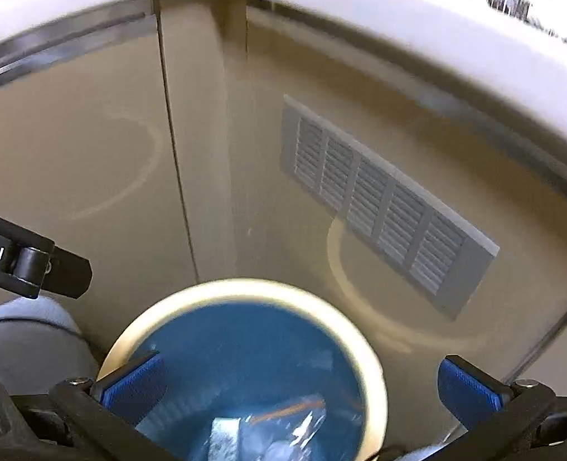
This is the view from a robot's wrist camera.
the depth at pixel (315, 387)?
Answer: Maybe 52.2 cm.
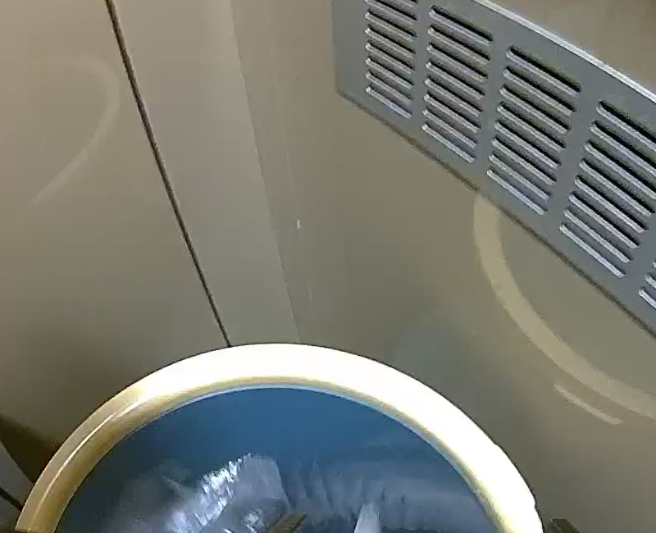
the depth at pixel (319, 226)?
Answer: Maybe 42.2 cm.
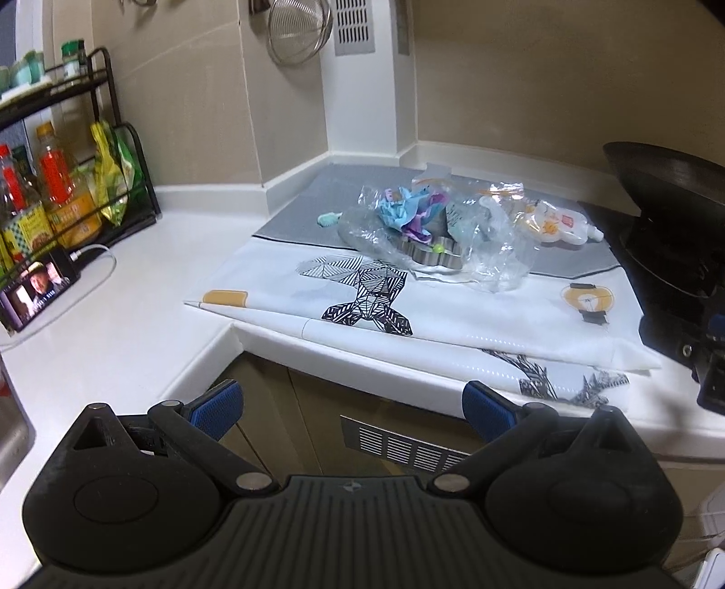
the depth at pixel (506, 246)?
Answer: Maybe 37.8 cm.
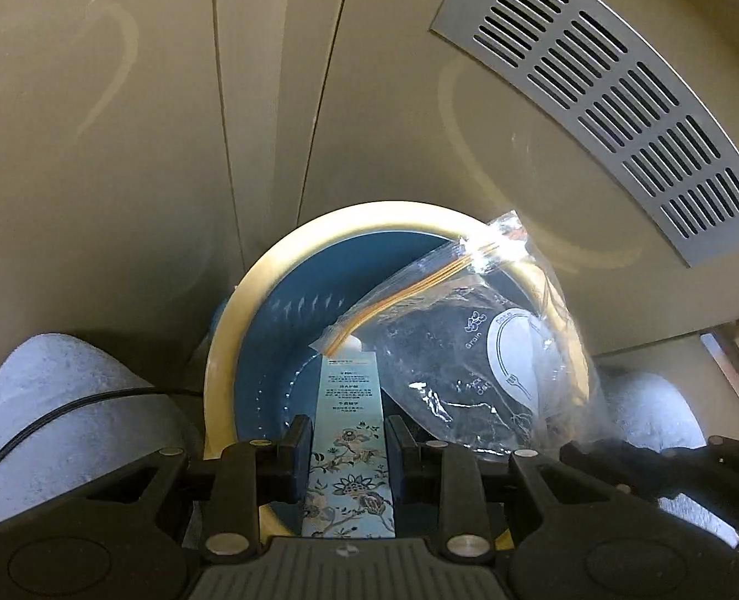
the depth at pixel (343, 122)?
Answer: Maybe 33.2 cm.
